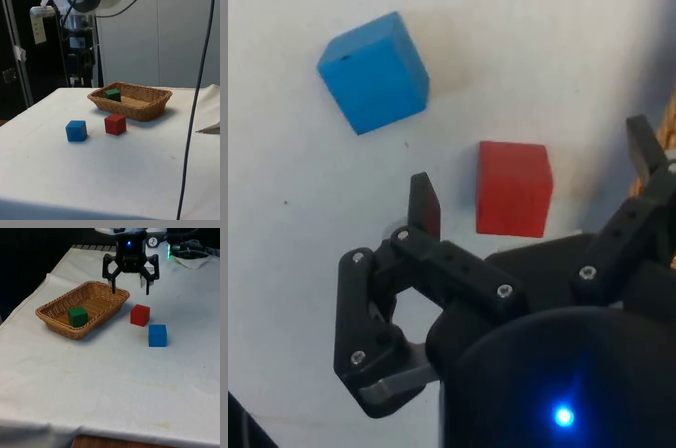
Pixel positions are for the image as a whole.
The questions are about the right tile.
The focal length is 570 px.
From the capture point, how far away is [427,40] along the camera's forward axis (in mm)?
374

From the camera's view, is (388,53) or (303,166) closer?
(388,53)

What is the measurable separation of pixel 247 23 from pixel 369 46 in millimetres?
100

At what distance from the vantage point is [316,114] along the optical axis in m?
0.408

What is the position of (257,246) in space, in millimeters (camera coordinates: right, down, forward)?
(-166, 20, 486)

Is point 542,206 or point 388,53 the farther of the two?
point 542,206

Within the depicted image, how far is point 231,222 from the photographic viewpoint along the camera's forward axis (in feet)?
1.544

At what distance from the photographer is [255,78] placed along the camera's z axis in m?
0.393

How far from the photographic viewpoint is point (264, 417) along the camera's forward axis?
25.15 inches

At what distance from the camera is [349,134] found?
16.43 inches

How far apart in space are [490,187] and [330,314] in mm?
235

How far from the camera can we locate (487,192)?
0.384m

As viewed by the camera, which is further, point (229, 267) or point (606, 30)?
point (229, 267)

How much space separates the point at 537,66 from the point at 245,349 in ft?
1.301

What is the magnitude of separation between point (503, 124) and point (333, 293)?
0.226 meters

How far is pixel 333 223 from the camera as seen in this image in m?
0.468

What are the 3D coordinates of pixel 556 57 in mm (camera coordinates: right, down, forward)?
(69, -110, 379)

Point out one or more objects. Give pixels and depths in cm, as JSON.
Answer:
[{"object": "blue block", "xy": [374, 72], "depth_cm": 33.5}, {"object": "red block", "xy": [514, 187], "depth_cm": 38.0}]
